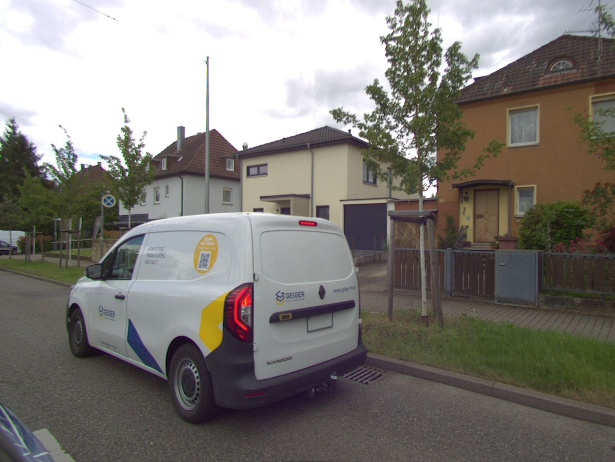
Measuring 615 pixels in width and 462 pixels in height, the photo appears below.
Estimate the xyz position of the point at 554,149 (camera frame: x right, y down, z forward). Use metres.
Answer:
(9.26, -2.98, 14.19)

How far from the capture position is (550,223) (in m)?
9.46

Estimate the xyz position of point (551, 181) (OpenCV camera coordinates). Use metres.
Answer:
(9.16, -1.79, 14.25)

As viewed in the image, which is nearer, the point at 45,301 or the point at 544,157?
the point at 45,301

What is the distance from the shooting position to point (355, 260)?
9.42 feet

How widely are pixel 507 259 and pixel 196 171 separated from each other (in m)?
28.2

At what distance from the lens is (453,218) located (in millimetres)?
15527

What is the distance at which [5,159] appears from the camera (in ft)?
157

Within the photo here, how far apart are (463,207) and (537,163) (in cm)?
316

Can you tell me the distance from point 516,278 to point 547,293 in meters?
0.67

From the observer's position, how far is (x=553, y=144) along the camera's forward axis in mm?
14219

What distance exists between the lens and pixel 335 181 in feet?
71.7

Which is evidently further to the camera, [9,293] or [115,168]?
[115,168]

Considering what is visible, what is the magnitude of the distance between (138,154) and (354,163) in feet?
40.2

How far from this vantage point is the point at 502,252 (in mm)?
7749

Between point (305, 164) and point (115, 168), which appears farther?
point (305, 164)

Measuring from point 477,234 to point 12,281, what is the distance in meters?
18.7

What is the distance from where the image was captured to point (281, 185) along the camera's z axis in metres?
24.3

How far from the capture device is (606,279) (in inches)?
264

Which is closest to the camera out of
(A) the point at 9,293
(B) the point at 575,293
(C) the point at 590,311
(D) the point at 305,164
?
(C) the point at 590,311

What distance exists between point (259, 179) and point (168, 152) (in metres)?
18.9

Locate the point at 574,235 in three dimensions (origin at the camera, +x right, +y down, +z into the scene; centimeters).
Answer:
(650, 9, 921)

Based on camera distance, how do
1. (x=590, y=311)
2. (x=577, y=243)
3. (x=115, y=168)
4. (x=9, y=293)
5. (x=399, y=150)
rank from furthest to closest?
(x=115, y=168) > (x=9, y=293) > (x=577, y=243) > (x=590, y=311) > (x=399, y=150)
